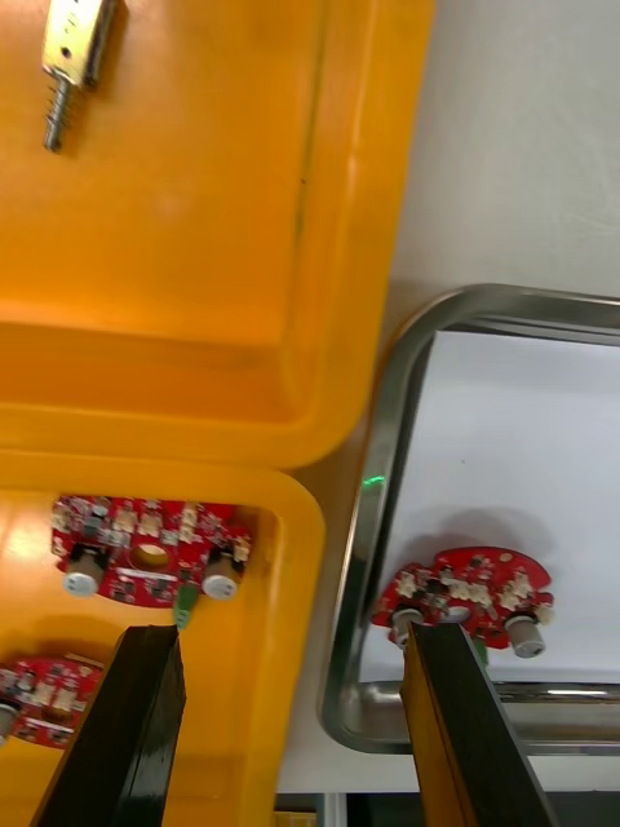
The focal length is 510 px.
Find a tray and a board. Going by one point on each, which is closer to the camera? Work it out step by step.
Tray: at (375, 517), depth ~ 22.1 cm
Board: at (465, 595), depth ~ 25.5 cm
Depths: 22.1 < 25.5
Closer: tray
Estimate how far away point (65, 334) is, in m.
0.202
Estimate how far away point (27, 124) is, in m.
0.177
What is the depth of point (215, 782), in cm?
32.2
